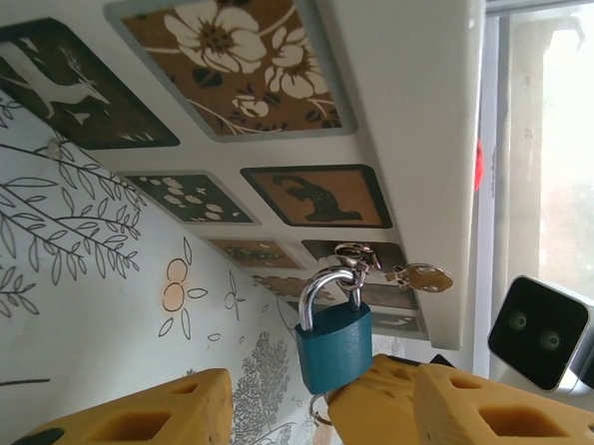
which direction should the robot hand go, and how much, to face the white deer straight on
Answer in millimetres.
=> 51 to the left, 65 up
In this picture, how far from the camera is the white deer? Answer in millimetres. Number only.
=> 72
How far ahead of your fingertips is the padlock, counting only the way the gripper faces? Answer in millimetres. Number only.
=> 26
